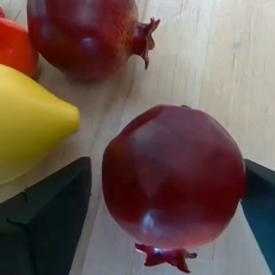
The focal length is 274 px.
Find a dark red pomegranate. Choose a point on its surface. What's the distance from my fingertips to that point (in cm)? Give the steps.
Where the fingertips would meet: at (162, 174), depth ≈ 11.0 cm
Dark red pomegranate: at (173, 186), depth ≈ 7.9 cm
Forward = object depth − fingertip depth = 7.9 − 11.0 = -3.1 cm
Right of the fingertips ≈ 0.0 cm
Down from the fingertips ≈ -0.2 cm
Total distance = √(forward² + right² + down²) = √((-3.1)² + 0.0² + (-0.2)²) = 3.1 cm
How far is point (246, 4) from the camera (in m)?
0.175
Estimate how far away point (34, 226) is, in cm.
6.0
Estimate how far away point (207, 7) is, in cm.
16.9
